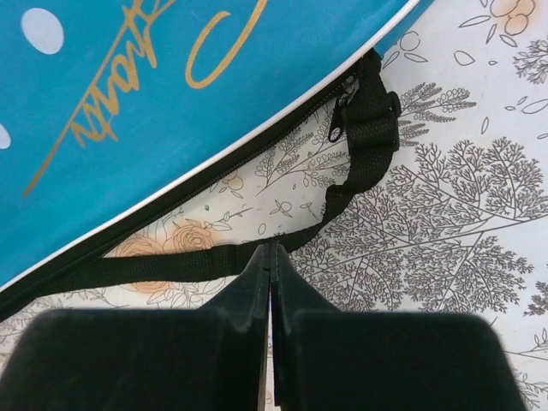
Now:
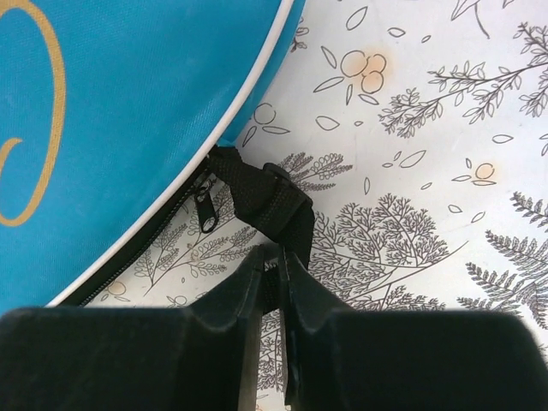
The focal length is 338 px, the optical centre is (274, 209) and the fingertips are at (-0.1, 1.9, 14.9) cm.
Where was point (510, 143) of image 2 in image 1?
out of view
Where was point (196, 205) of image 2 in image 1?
[333, 110]
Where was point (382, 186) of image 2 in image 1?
[499, 128]
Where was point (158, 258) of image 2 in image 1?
[280, 161]
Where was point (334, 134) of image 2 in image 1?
[467, 70]
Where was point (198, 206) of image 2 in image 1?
[335, 111]
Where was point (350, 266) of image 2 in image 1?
[448, 205]
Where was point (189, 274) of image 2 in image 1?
[301, 182]
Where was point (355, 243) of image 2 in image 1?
[459, 182]
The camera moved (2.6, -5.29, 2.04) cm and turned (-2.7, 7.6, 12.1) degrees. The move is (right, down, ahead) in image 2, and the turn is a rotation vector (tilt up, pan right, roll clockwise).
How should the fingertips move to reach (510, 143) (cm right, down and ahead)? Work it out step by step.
In image 1: out of view, so can't triangulate
Estimated depth ≈ 13.4 cm
Right of the camera ≈ 9.5 cm
Down from the camera ≈ -2.7 cm
Offset = (right, down, depth) - fingertips = (9.5, -2.7, 13.4) - (-0.1, 1.9, 14.9) = (9.6, -4.6, -1.5) cm
Between the fingers? no
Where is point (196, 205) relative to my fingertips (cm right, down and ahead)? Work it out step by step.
In image 1: (333, 110)
Lens distortion: small
Without the rotation = (333, 110) rotated by (2.7, -7.6, -12.1) degrees = (265, 88)
Disparity in y = 88 - 205 = -117 px
Pixels from centre = 88 - 209 = -121 px
Depth = (focal length · move down - pixels from centre · move ahead) / disparity = (338 · (-5.29) - (-121) · 2.04) / (-117) = (-1788.02 - (-246.84)) / (-117) = -1541.18 / (-117) = 13.2 cm
Right of the camera = (x - centre x) · depth / focal length = (196 - 274) · 13.2 / 338 = -3.0 cm
Down from the camera = (y - centre y) · depth / focal length = (205 - 209) · 13.2 / 338 = -0.2 cm
Offset = (right, down, depth) - fingertips = (-3.0, -0.2, 13.2) - (-0.1, 1.9, 14.9) = (-2.9, -2.1, -1.7) cm
Between the fingers? no
